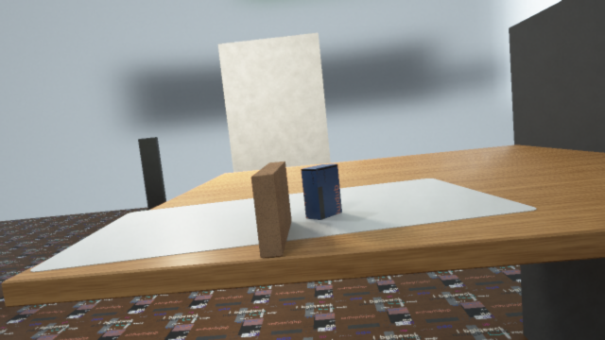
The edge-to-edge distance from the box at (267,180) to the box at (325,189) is 2.1 cm.
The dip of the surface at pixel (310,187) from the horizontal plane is 90 deg.
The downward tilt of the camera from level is 6 deg.
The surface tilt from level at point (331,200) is 90 deg.
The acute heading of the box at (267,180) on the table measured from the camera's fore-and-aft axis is 3 deg.
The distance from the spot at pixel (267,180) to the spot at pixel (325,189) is 16.9 cm.
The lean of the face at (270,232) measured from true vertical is 0 deg.
